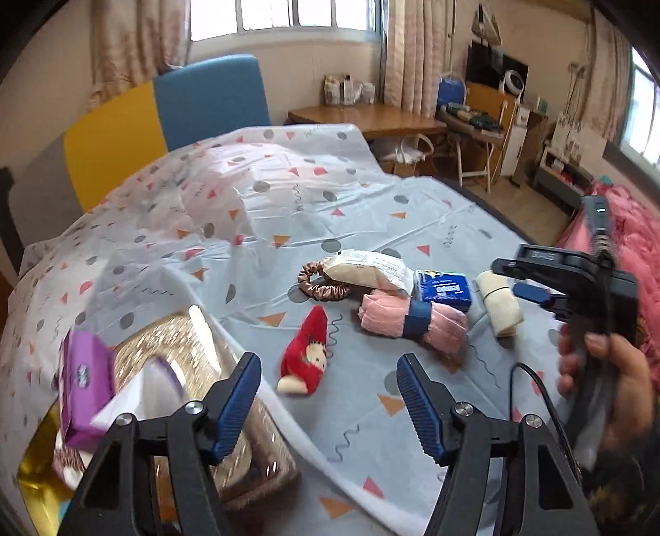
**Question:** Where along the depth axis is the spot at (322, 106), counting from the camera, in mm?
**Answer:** ~1098 millimeters

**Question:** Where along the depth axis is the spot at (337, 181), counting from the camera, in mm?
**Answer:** ~532 millimeters

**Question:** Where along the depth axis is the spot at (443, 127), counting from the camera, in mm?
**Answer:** ~903 millimeters

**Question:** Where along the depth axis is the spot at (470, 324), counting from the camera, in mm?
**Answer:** ~295 millimeters

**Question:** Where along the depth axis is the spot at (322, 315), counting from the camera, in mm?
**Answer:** ~278 millimeters

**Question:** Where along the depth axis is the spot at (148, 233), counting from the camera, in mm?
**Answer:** ~489 millimeters

